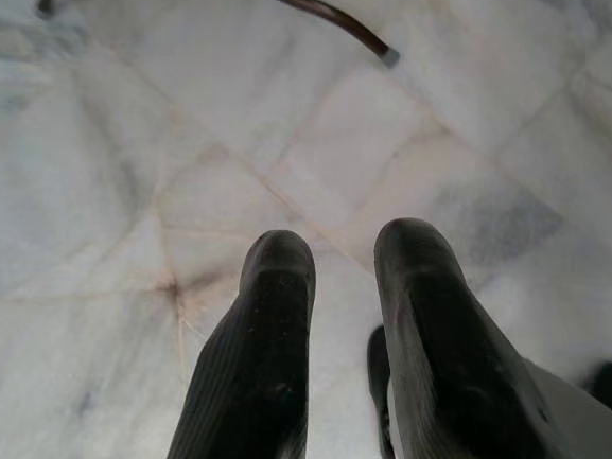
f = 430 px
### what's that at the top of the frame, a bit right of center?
It's a curved brown bar with a grey tip, maybe a furniture leg.

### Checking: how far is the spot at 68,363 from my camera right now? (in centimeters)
65.3 centimetres

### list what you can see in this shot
Two dark ribbed gripper fingers, a marble-look floor, a brown curved bar with a grey end, and some dark items partly in view near the bottom and right edge.

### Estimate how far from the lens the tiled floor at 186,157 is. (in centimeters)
66.7 centimetres

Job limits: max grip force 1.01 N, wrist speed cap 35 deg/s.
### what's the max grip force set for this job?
1.01 N

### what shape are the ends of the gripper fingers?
The fingertips are rounded.

